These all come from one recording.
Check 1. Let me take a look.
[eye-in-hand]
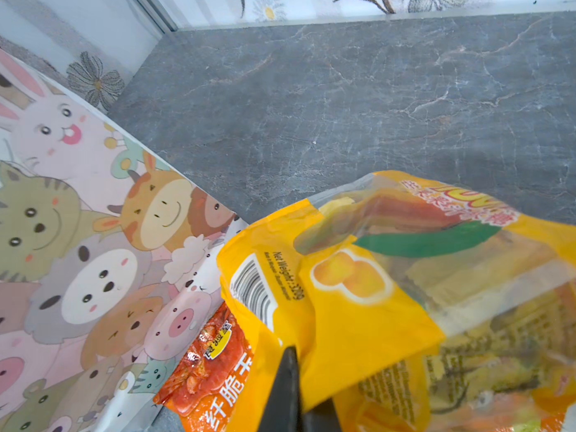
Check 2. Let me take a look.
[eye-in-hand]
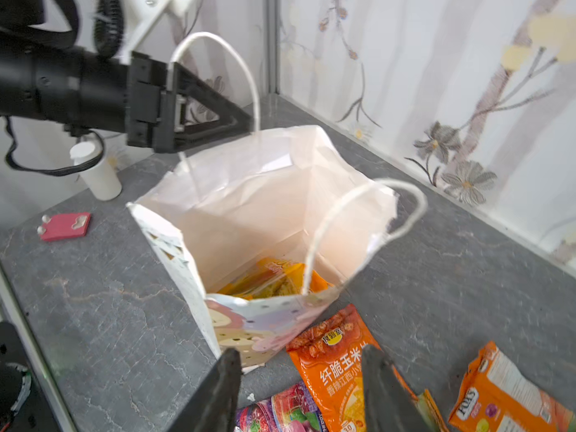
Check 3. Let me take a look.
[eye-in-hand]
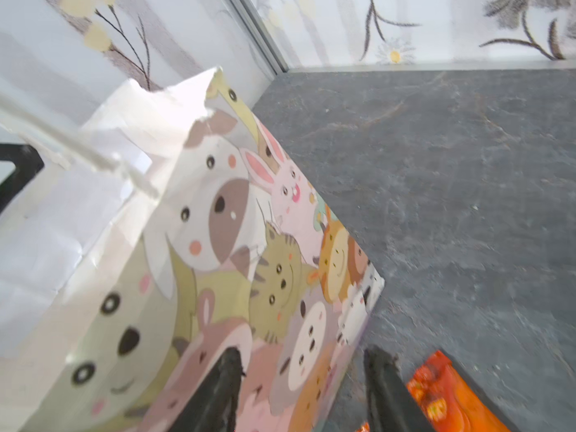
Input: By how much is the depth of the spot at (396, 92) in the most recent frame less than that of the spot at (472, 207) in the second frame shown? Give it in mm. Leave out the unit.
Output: 190
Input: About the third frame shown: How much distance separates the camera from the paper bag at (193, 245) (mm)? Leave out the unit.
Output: 119
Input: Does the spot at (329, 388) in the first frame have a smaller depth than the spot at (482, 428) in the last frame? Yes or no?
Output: yes
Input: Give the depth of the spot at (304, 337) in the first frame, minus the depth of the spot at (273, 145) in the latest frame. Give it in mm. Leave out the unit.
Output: -70
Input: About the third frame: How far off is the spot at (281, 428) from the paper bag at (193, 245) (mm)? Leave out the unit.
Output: 145
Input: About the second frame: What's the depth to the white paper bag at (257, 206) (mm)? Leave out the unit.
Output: 363
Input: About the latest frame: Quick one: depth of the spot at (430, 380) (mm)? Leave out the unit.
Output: 235
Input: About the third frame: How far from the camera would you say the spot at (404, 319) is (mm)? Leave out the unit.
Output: 281
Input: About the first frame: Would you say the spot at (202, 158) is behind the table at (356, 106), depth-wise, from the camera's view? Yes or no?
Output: yes
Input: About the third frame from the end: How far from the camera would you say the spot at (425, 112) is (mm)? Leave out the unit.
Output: 291
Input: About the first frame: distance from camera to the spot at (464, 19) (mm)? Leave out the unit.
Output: 316
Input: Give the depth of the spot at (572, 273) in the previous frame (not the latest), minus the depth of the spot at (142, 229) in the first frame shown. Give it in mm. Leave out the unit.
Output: 335
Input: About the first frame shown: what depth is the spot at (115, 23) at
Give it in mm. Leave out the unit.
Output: 605
